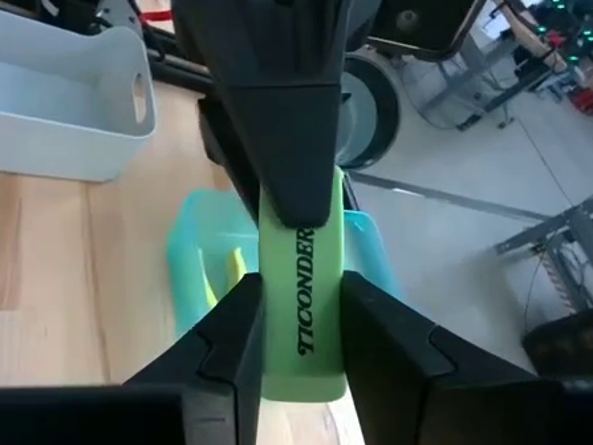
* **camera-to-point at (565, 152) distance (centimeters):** 480.7
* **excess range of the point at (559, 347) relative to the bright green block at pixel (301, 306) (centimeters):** 233.2
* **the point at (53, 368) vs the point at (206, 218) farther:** point at (206, 218)
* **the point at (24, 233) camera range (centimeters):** 33.5
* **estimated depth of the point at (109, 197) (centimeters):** 40.0
